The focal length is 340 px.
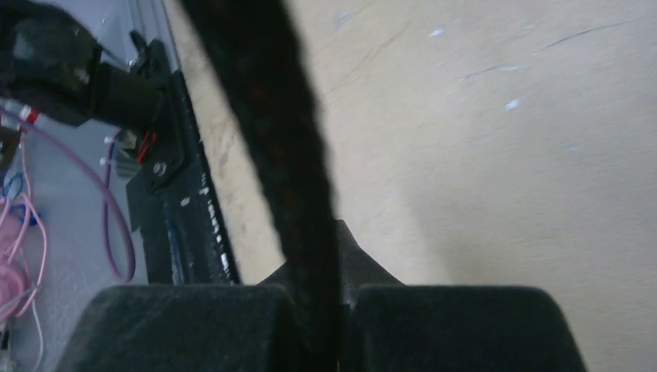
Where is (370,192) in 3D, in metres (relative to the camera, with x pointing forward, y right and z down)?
(0.224, 0.024, 0.001)

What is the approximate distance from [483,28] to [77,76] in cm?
33.0

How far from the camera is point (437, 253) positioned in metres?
0.193

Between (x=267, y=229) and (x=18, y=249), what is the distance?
48.6 cm

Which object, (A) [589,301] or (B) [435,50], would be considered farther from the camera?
(B) [435,50]

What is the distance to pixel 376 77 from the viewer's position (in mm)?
236

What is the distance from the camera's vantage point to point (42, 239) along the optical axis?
52.1cm

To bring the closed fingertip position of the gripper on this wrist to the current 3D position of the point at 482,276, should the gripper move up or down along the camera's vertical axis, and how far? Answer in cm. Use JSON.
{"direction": "down", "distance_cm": 3.0}

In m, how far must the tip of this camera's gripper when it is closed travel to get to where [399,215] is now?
0.073

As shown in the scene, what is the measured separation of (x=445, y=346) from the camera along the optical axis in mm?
30

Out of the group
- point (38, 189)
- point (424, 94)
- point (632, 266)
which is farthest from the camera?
point (38, 189)

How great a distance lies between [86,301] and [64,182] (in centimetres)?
21.6

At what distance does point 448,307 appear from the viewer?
0.032 m

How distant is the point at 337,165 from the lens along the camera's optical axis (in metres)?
0.242

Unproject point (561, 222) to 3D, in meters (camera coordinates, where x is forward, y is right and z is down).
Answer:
(0.162, 0.110, 0.015)

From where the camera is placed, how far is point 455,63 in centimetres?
20.6

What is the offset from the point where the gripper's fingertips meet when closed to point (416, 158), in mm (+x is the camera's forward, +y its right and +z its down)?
(60, 52, -36)

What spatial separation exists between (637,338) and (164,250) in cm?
35.4

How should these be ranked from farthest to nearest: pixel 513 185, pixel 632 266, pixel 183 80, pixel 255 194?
pixel 183 80
pixel 255 194
pixel 513 185
pixel 632 266

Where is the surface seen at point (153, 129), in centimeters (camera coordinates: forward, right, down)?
(37.1, -20.2, -6.9)

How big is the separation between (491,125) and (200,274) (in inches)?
10.31

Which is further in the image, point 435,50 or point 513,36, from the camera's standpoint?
point 435,50

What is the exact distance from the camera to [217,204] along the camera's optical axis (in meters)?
0.312

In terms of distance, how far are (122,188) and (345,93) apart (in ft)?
1.046

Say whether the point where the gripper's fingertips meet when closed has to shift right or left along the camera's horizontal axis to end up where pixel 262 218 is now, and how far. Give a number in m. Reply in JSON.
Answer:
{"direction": "left", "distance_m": 0.058}

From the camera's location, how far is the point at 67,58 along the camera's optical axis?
0.285 m

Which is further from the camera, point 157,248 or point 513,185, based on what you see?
point 157,248
